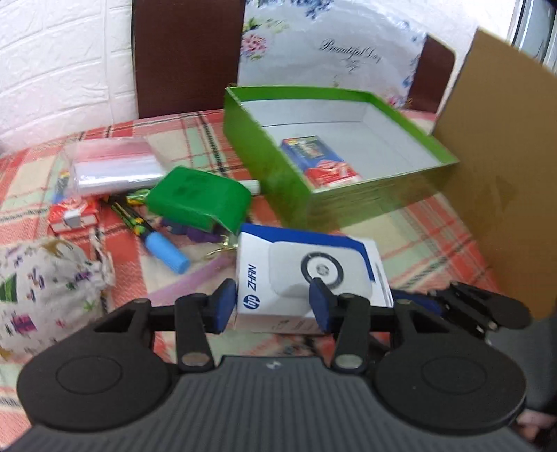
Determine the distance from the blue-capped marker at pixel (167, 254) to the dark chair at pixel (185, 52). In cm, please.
About 31.3 cm apart.
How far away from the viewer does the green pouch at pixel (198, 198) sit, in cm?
The camera is 20.0 cm from the green pouch at pixel (198, 198).
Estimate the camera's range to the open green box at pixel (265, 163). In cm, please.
Looks like 25.3 cm.
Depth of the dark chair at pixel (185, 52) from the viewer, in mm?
Its depth is about 315 mm.
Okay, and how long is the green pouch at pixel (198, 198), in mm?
Maybe 83 mm.
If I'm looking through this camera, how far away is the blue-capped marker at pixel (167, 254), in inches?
It's roughly 7.6 in from the lens.
